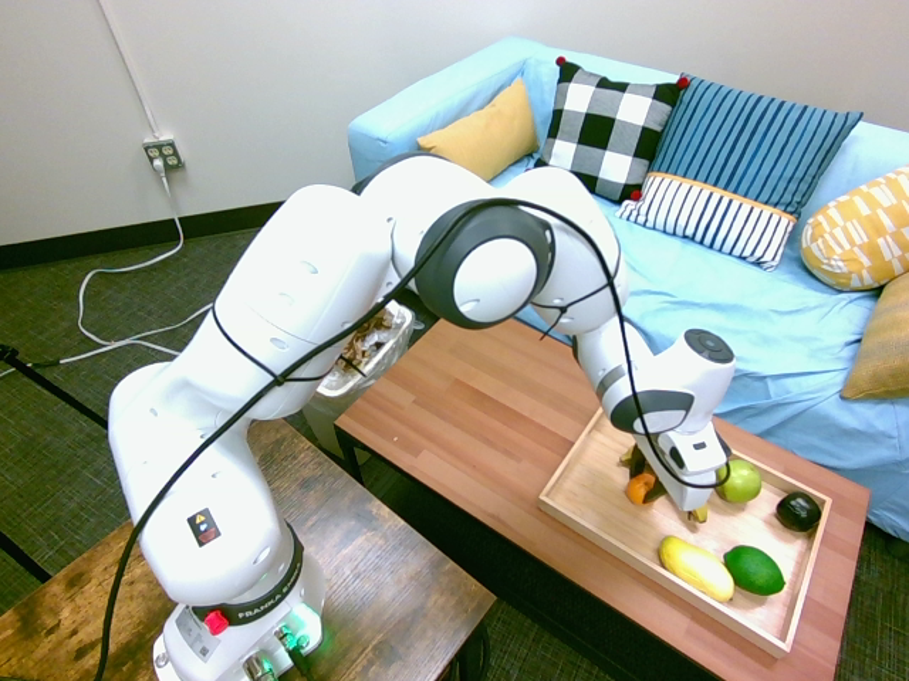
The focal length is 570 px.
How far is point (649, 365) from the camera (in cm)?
75.5
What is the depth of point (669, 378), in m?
0.736
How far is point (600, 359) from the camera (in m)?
0.793
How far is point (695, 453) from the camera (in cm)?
80.4
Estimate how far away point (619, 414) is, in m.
0.750
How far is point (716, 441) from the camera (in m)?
0.817
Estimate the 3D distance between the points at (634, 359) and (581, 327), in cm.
22.9
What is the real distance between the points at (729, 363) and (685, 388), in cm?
6.3
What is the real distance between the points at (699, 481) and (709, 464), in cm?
3.1
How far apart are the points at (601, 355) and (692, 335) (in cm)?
12.0
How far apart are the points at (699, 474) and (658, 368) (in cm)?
18.8
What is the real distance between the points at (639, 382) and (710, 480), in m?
0.208
